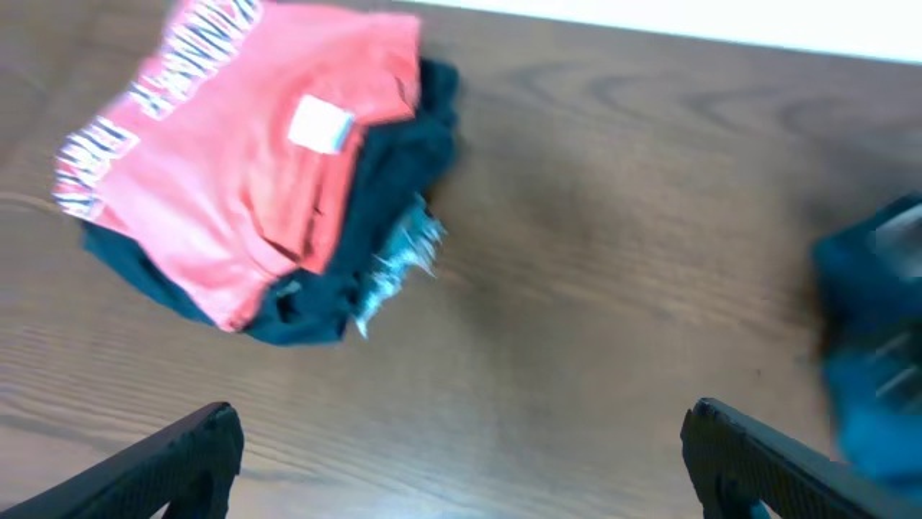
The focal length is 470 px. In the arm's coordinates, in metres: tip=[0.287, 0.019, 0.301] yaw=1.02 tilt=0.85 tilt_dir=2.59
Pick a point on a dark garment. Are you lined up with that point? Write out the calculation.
Dark garment: pixel (408, 150)
Going straight down, the gripper lands at: (459, 448)
Offset right in the image: about -0.044 m
Offset up in the image: about 0.216 m
Image right, in the arm's axes = (cos(yaw), sin(yaw)) = (cos(1.02), sin(1.02)) = (0.523, 0.852)
Image up, in the arm's axes = (-sin(yaw), cos(yaw)) = (-0.852, 0.523)
Move = offset right * image right + offset up * image up = -0.044 * (0.523, 0.852) + 0.216 * (-0.852, 0.523) = (-0.207, 0.075) m
New position = tip + move = (0.287, 0.019) + (-0.207, 0.075) = (0.080, 0.094) m
Length of the move = sqrt((-0.207)^2 + 0.075^2) = 0.220 m
Lined up (within 0.02 m)? 0.220 >= 0.02, so no
